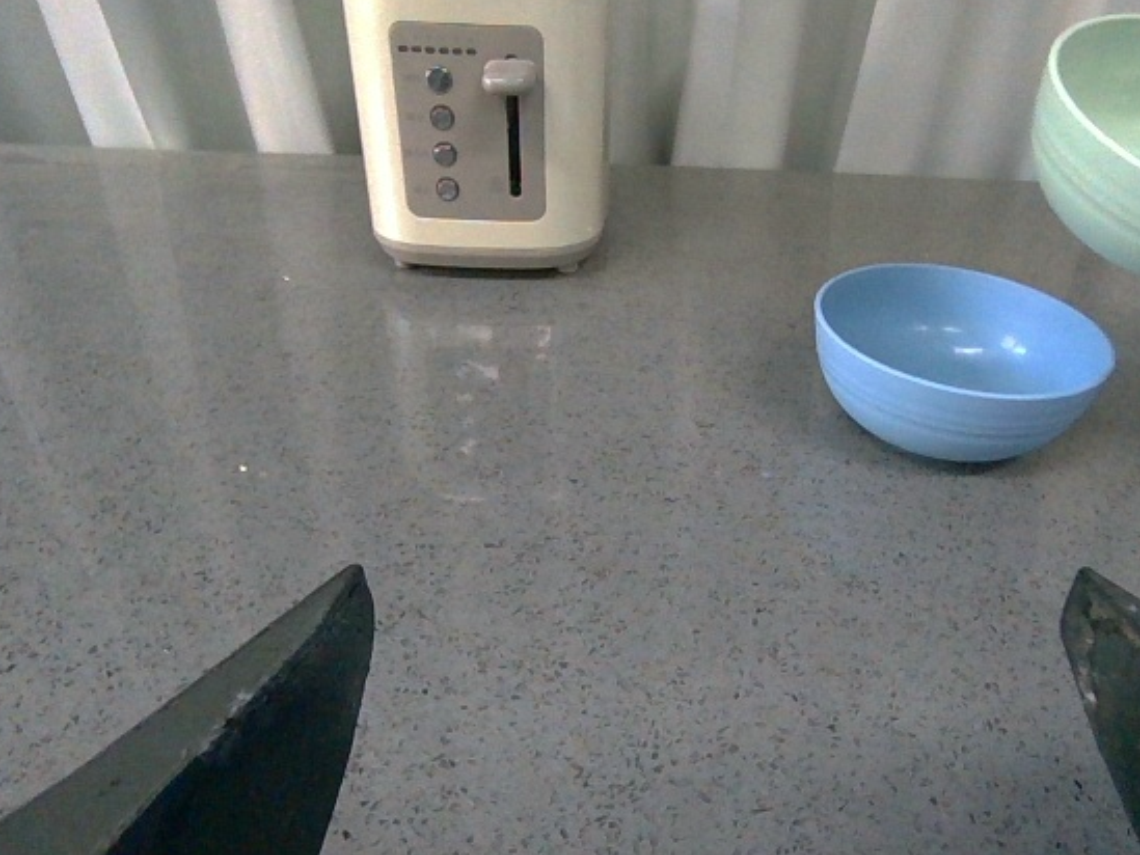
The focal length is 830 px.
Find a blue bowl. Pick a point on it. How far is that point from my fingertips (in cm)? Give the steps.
Where the fingertips would meet: pixel (705, 597), depth ≈ 10.2 cm
Blue bowl: pixel (958, 364), depth ≈ 43.5 cm
Forward = object depth - fingertip depth = 43.5 - 10.2 = 33.3 cm
Right of the fingertips ≈ 16.2 cm
Down from the fingertips ≈ -5.2 cm
Total distance = sqrt(forward^2 + right^2 + down^2) = sqrt(33.3^2 + 16.2^2 + (-5.2)^2) = 37.4 cm
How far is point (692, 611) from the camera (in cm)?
30.0
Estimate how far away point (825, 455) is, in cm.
38.5
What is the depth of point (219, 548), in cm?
32.0
